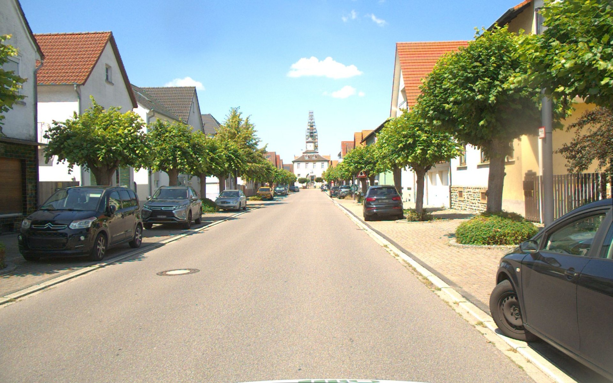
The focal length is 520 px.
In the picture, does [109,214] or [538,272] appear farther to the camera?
[109,214]

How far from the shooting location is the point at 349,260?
10973 millimetres

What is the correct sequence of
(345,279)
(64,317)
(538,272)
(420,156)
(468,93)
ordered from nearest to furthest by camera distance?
(538,272) → (64,317) → (345,279) → (468,93) → (420,156)

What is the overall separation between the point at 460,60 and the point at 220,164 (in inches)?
911

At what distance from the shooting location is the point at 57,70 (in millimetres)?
23861

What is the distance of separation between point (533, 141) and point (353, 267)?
39.8ft

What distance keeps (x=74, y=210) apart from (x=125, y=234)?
1641 mm

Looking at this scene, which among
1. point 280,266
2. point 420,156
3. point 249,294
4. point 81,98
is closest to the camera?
point 249,294

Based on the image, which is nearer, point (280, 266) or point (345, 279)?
point (345, 279)

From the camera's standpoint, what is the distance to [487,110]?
12293 millimetres

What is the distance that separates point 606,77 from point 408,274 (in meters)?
4.80

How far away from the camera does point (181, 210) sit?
20022 millimetres

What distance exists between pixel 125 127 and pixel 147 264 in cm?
773

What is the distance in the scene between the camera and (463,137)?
13.6 metres

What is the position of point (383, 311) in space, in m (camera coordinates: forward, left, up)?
(6.43, -0.90, -1.46)

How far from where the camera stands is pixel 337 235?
54.8ft

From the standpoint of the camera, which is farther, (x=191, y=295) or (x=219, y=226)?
(x=219, y=226)

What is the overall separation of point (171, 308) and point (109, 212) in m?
6.41

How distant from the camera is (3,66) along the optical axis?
31.7 ft

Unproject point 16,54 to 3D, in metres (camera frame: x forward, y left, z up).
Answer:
(9.51, 5.44, 2.35)

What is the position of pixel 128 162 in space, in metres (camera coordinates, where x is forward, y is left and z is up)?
(17.44, 6.18, 0.83)

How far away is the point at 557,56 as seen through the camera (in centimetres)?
672

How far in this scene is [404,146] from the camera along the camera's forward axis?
69.2 ft
